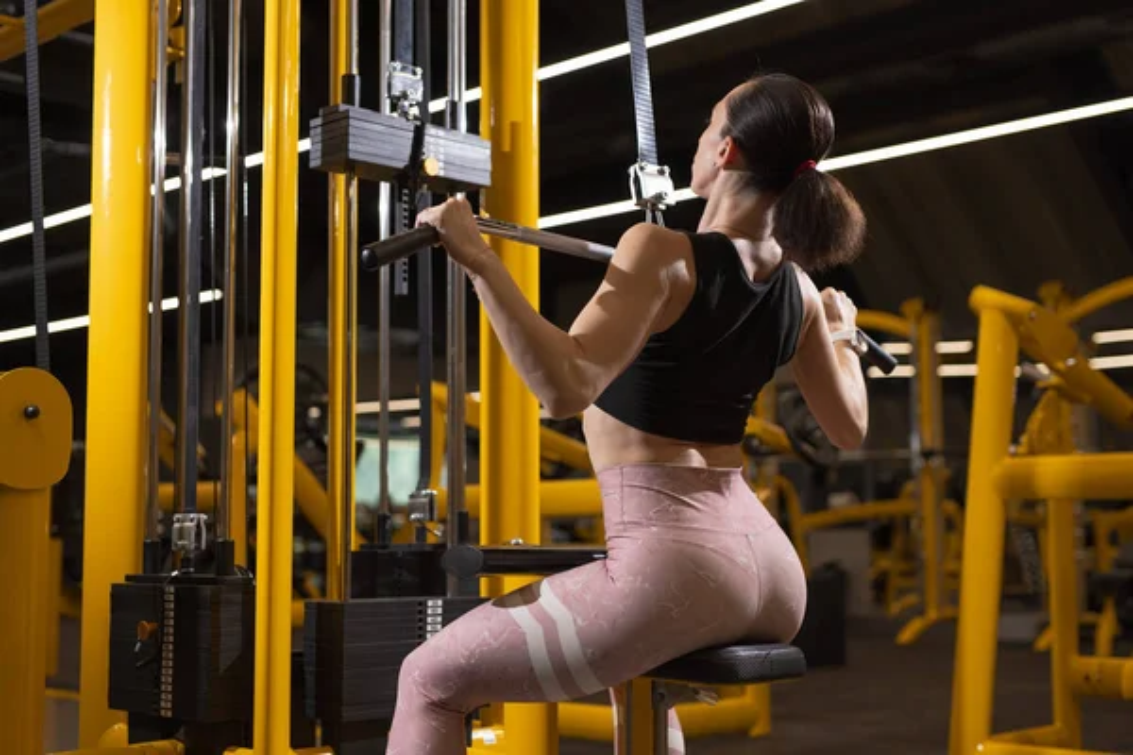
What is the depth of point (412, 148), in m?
2.215
